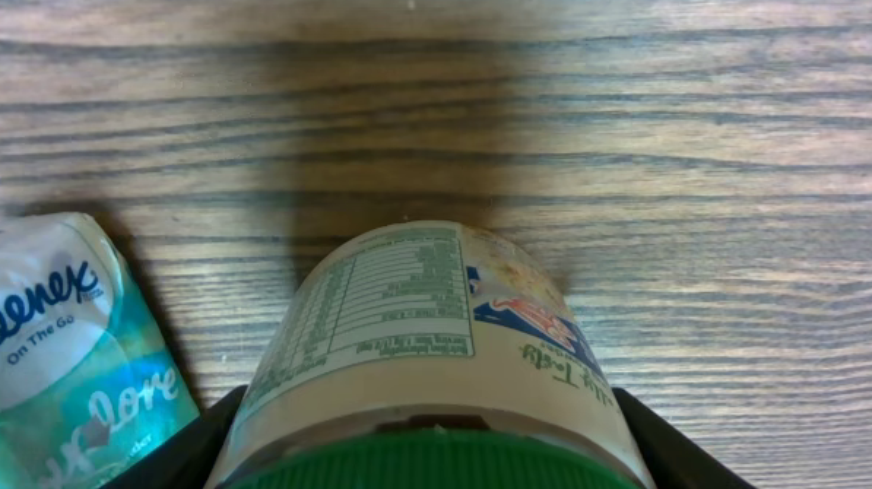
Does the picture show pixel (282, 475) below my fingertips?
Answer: Yes.
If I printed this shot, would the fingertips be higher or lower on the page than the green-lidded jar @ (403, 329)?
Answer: In the shot, the fingertips appear lower than the green-lidded jar @ (403, 329).
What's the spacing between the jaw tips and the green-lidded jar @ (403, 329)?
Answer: The fingertips are 3.1 cm from the green-lidded jar @ (403, 329).
